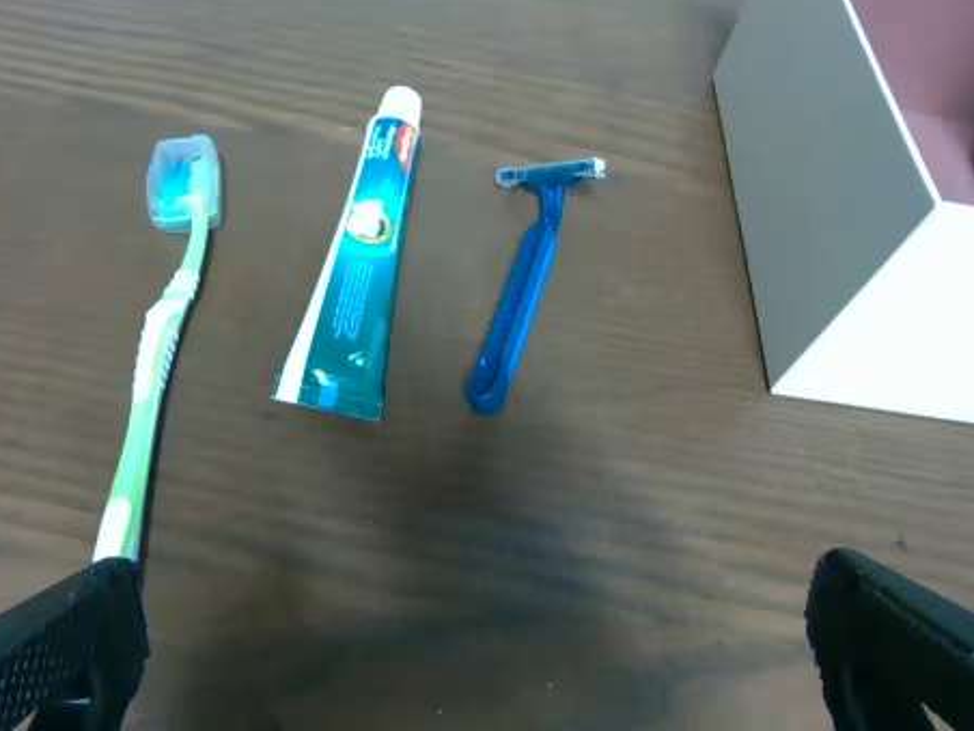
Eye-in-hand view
Question: If the toothpaste tube were pushed a little toward the left edge of the frame, would it get farther from the centre?
[a] yes
[b] no
Answer: a

Question: If the image gets a direction arrow showing which way the gripper must move to reach the toothpaste tube, does it point left or right?
[a] left
[b] right
Answer: a

